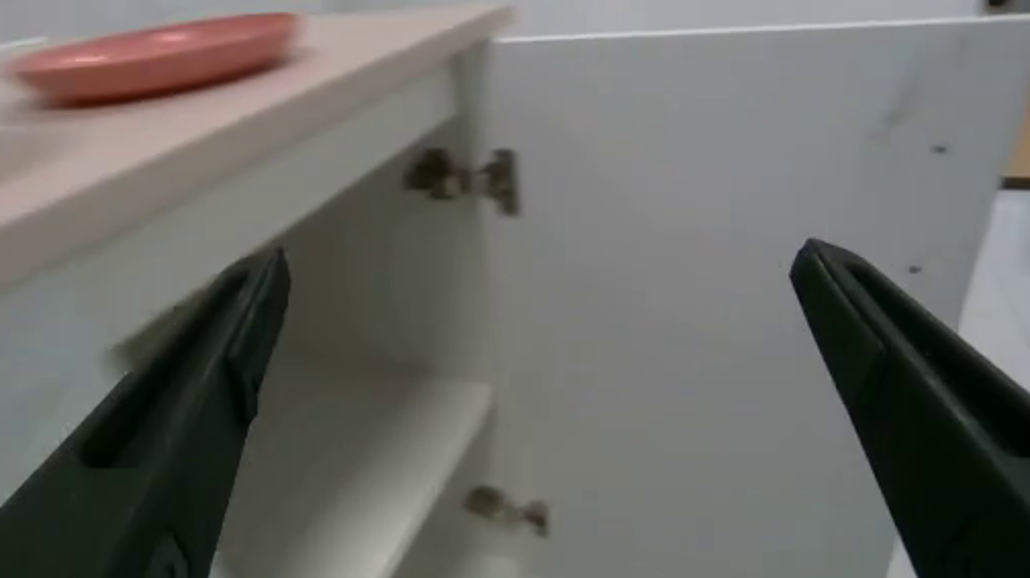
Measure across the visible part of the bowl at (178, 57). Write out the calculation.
Real size ≈ 15.1 cm
Edges: (30, 83), (295, 37)
Apparent size = √((295 - 30)² + (83 - 37)²) = 269 px
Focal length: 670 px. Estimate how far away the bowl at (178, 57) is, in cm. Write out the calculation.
Distance from the camera = focal length · real size / apparent size = 670 · 15.1 / 269 = 37.6 cm
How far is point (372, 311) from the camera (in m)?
0.718
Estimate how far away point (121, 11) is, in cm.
89.6
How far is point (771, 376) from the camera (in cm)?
62.5
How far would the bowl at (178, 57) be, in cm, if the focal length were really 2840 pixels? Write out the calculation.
Distance from the camera = focal length · real size / apparent size = 2840 · 15.1 / 269 = 159.4 cm
